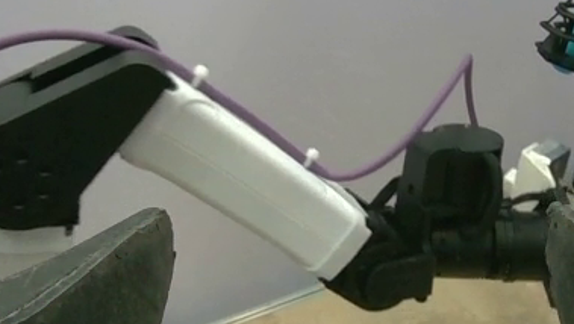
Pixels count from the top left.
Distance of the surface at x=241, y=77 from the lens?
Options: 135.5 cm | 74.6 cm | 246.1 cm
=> 74.6 cm
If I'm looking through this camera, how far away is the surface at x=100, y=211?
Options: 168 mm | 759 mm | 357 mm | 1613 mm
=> 759 mm
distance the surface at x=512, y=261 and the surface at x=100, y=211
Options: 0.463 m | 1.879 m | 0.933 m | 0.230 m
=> 0.463 m
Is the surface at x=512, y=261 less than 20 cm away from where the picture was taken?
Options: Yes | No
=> No
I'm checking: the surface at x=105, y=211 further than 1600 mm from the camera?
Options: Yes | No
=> No
